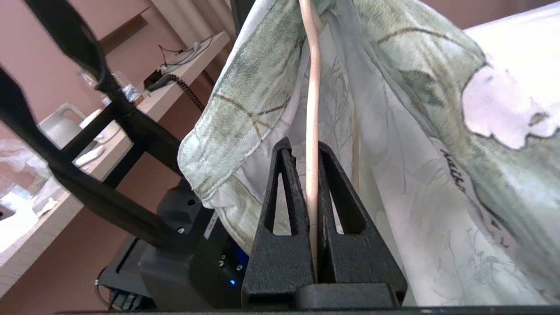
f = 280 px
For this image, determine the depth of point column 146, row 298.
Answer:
0.476 m
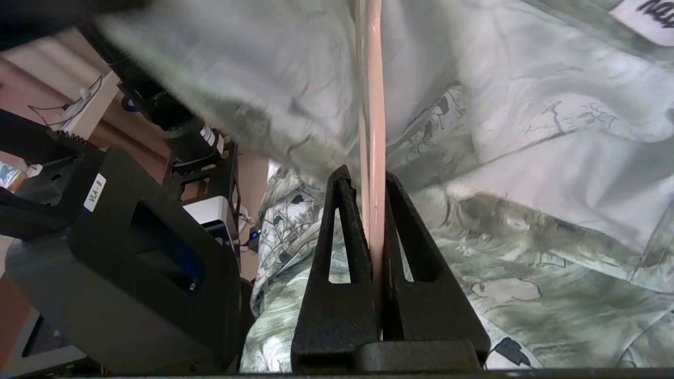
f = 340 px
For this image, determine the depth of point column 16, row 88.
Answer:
1.247 m
